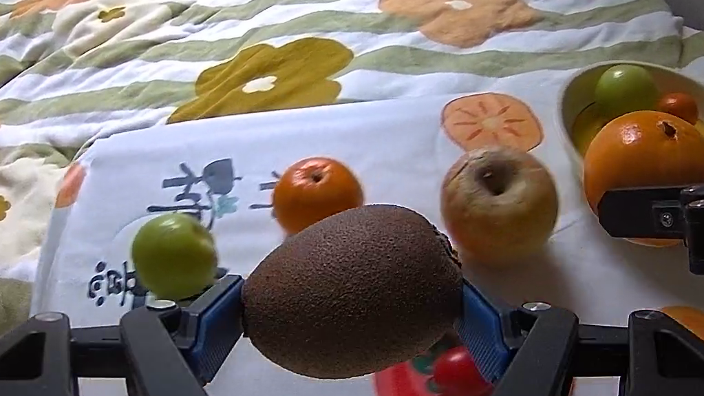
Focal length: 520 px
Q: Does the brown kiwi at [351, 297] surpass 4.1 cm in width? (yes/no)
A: yes
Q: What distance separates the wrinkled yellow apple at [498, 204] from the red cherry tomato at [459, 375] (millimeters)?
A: about 96 mm
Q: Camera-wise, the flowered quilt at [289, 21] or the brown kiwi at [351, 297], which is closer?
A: the brown kiwi
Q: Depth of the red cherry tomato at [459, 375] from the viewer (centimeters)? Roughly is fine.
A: about 24 cm
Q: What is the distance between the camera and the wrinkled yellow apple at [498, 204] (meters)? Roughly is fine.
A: about 0.28 m
